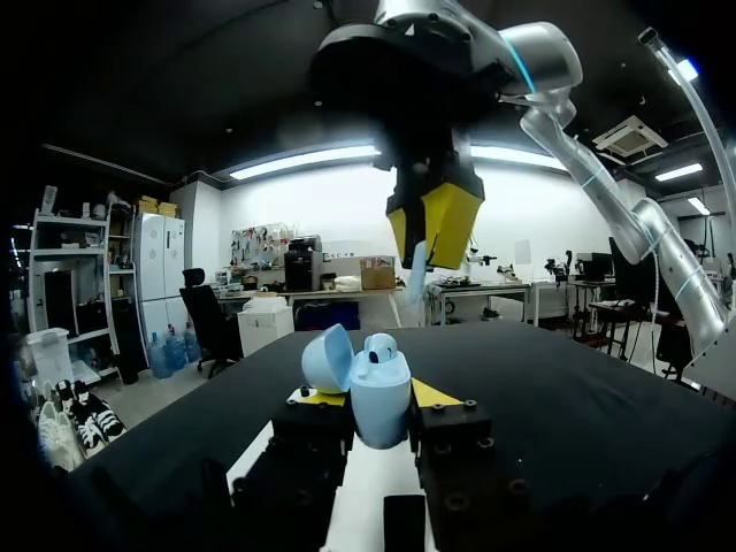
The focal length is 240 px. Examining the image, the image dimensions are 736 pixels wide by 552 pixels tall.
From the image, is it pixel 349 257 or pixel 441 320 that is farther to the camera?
pixel 349 257

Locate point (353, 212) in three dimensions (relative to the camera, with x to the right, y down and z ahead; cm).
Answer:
(-41.5, -102.9, 309.2)

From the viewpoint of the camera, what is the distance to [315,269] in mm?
2704

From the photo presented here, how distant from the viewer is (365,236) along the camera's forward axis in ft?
10.154

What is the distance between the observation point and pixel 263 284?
3.162 m

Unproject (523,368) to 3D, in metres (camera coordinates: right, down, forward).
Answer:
(0.219, 0.124, 0.324)

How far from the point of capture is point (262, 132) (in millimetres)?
2623

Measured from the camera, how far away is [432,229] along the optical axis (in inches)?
4.26

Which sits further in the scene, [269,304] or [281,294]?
[281,294]

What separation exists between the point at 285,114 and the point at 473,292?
3.276 meters

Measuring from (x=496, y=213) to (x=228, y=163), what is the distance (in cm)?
390.1

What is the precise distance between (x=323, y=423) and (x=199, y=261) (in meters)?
3.869

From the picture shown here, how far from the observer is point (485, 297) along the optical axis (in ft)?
10.178

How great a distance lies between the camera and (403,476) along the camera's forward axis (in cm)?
14.1

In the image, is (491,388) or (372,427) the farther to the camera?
(491,388)

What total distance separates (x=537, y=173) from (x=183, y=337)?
5.354m

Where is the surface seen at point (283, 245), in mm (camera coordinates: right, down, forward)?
(-1411, -615, 3136)

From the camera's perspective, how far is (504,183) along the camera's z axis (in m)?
2.912

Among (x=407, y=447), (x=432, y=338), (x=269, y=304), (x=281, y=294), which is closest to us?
(x=407, y=447)

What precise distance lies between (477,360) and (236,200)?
4.119 m

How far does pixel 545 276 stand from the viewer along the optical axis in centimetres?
268.3

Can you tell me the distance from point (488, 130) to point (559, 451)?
3.484 m

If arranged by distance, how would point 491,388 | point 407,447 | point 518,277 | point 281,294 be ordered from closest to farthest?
point 407,447 < point 491,388 < point 518,277 < point 281,294
